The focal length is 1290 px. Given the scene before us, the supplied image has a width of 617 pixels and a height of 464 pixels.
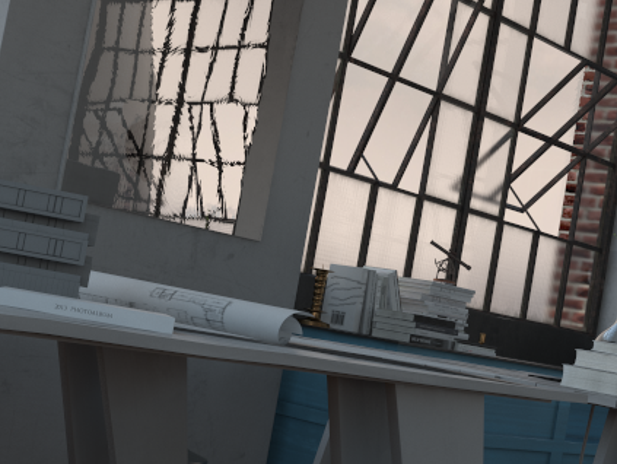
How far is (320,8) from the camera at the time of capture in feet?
15.2

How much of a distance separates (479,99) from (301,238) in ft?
5.14

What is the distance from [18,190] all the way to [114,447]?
698 mm

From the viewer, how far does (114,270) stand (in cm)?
407

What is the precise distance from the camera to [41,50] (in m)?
3.82

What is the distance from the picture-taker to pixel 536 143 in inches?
246

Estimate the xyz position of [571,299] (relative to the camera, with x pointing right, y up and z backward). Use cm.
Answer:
(134, -35, -653)

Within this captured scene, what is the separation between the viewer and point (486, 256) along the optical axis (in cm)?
598

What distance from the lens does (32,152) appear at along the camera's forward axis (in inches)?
151

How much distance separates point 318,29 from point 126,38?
0.87 meters

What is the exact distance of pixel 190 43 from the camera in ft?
13.7

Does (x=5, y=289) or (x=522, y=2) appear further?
(x=522, y=2)

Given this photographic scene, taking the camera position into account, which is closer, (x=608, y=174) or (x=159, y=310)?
(x=159, y=310)

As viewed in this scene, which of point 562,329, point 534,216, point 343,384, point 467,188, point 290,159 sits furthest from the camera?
point 534,216

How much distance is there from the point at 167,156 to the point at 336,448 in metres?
2.17

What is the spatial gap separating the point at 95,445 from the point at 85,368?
17cm

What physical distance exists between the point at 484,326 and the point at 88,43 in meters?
2.54

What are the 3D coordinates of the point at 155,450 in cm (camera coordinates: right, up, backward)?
(-31, -44, -265)

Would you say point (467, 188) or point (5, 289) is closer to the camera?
point (5, 289)

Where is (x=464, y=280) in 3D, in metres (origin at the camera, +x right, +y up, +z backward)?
(0.71, -0.22, -5.88)

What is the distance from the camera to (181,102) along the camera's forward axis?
165 inches

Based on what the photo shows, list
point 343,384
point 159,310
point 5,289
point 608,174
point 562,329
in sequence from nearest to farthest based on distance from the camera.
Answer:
point 5,289
point 343,384
point 159,310
point 562,329
point 608,174

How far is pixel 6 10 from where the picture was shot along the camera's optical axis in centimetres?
374
